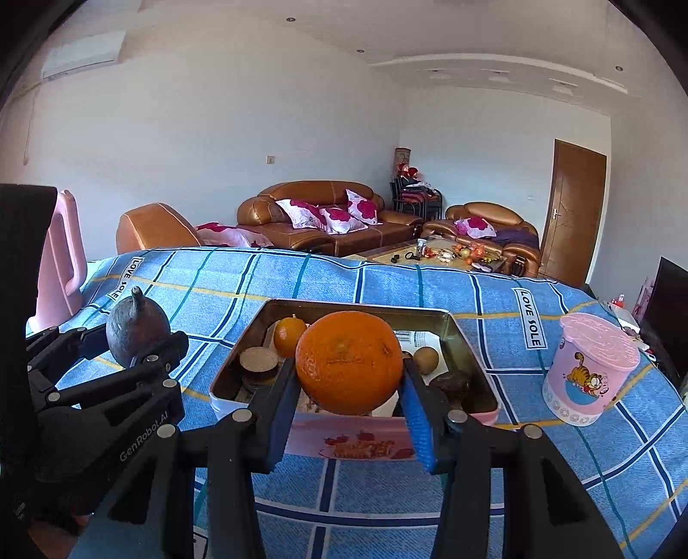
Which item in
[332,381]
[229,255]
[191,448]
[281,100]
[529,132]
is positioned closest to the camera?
[191,448]

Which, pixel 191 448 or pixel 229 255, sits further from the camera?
pixel 229 255

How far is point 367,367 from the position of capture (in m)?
0.096

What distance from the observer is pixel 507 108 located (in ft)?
8.856

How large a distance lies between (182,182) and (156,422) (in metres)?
2.472

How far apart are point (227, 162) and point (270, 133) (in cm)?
58.3

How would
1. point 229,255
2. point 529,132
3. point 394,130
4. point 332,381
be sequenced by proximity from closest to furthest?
point 332,381 < point 229,255 < point 529,132 < point 394,130

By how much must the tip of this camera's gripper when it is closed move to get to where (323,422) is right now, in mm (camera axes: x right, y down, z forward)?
(-15, 38, 14)

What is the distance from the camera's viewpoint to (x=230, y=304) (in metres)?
0.320

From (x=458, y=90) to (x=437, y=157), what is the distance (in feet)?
4.327

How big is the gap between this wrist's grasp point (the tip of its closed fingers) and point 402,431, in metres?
0.060

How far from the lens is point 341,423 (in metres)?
0.143

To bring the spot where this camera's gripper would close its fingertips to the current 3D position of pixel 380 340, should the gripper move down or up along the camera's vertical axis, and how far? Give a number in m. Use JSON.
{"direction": "up", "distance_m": 0.019}

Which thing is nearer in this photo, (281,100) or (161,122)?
(161,122)

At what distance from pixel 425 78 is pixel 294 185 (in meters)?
2.930

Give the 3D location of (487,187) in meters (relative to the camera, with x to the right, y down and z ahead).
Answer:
(2.132, -1.648, 3.359)

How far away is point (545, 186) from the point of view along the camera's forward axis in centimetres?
280.7

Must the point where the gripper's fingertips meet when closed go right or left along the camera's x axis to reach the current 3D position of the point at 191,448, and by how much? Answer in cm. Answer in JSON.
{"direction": "left", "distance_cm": 4.9}

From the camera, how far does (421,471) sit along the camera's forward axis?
151mm

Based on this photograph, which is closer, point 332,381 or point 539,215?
point 332,381

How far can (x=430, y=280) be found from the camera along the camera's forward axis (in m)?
0.336

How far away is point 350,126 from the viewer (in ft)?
10.083

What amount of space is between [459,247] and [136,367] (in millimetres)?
2032

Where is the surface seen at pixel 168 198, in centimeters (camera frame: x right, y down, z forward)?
(-154.7, -84.9, 179.3)

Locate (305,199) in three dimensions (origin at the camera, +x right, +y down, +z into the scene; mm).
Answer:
(-425, -1000, 2602)

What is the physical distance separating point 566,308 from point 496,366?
17.4 centimetres

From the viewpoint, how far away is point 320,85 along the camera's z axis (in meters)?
2.468
